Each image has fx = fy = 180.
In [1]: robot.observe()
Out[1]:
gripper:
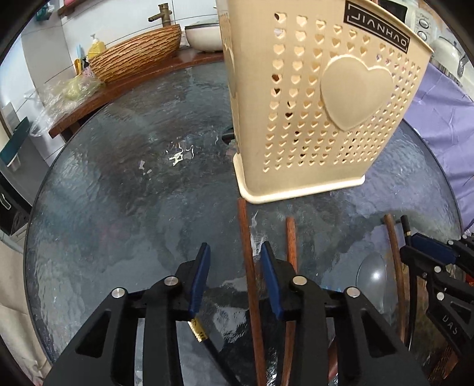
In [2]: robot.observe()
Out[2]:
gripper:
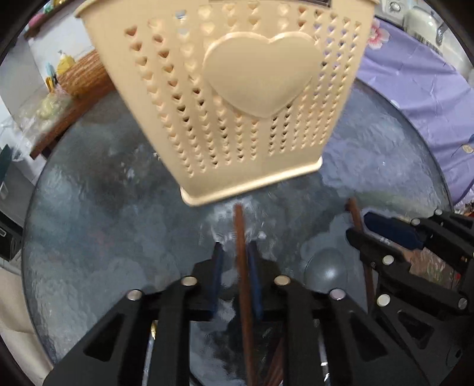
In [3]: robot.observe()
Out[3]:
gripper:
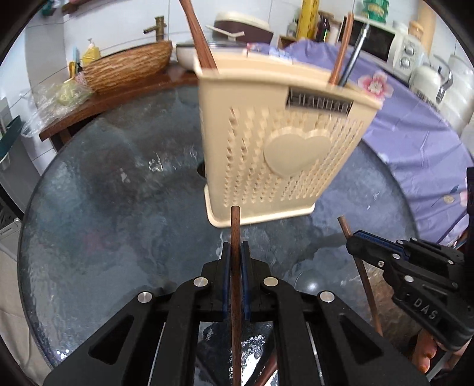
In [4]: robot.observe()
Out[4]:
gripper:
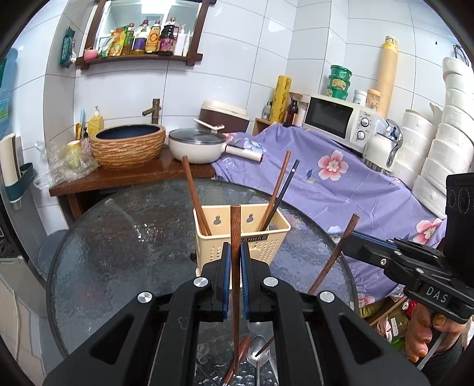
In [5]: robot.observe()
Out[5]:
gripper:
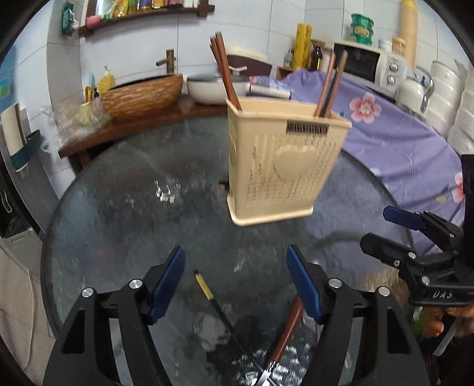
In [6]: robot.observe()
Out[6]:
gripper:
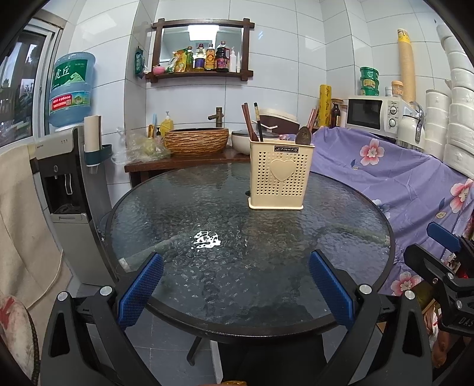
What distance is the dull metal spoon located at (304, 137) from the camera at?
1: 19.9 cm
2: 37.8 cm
2: 37.8 cm

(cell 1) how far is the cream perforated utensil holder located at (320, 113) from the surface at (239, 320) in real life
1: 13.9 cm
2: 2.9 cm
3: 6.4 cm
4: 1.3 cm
1: 13.9 cm

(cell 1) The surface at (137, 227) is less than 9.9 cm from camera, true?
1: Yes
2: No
2: No

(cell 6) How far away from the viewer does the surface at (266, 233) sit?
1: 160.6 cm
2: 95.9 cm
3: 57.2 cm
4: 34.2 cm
4: 34.2 cm

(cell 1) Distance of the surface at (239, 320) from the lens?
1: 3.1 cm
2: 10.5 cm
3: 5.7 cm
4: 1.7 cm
2: 10.5 cm

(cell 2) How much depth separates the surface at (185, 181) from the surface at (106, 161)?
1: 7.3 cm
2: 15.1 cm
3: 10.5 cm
1: 7.3 cm

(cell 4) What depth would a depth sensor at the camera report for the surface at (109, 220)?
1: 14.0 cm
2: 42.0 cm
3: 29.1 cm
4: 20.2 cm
2: 42.0 cm

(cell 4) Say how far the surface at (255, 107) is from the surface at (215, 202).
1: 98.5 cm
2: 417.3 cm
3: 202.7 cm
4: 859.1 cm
1: 98.5 cm

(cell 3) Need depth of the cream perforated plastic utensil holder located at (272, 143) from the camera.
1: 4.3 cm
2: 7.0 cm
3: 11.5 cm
3: 11.5 cm

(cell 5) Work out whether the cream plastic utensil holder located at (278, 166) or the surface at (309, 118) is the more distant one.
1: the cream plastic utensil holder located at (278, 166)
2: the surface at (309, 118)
1: the cream plastic utensil holder located at (278, 166)

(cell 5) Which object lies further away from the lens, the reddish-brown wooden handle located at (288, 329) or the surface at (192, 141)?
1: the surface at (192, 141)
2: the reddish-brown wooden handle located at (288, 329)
1: the surface at (192, 141)

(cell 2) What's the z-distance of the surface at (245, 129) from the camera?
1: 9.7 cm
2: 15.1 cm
1: 9.7 cm

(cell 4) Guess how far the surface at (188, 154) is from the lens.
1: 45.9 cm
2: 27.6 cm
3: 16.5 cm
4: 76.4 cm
4: 76.4 cm

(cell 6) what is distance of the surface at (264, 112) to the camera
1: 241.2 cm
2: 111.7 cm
2: 111.7 cm

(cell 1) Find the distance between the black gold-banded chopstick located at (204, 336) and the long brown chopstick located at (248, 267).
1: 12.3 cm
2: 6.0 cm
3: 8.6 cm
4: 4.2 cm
2: 6.0 cm

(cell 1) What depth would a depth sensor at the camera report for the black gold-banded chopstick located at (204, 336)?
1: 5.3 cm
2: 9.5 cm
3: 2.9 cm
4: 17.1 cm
2: 9.5 cm

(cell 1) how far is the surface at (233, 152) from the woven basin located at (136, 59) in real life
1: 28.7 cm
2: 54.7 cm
2: 54.7 cm

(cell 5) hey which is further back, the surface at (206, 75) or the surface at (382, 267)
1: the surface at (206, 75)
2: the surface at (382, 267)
1: the surface at (206, 75)

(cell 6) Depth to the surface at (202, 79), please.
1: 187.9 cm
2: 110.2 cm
2: 110.2 cm

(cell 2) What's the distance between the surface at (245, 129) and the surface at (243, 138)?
0.7 cm

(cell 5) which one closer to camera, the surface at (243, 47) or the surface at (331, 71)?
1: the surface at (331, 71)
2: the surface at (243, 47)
1: the surface at (331, 71)

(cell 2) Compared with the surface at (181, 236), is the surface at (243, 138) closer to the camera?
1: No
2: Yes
2: Yes

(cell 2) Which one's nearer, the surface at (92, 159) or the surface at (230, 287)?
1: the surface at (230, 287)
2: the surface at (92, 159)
1: the surface at (230, 287)

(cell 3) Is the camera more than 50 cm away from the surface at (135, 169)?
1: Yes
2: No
2: No

